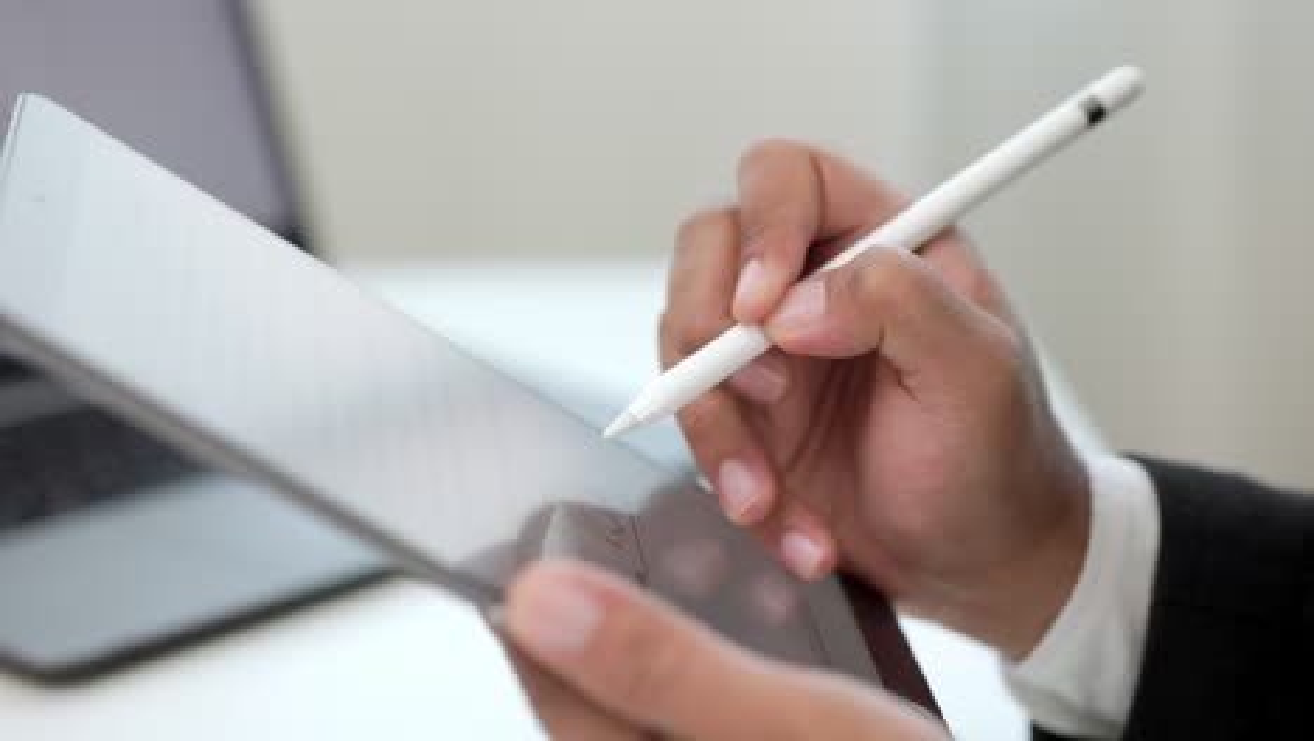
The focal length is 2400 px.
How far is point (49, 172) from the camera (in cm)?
46.9
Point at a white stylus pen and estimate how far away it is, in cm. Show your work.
Pixel: (897, 237)
Opposite edges: (605, 433), (1138, 74)
Span in pixels = √((1138 - 605)² + (433 - 74)²) = 643 px
True span ≈ 16.3 cm
Depth = focal length · true span / span in pixels = 2400 · 16.3 / 643 = 60.8 cm
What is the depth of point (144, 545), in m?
0.65
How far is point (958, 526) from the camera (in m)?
0.61
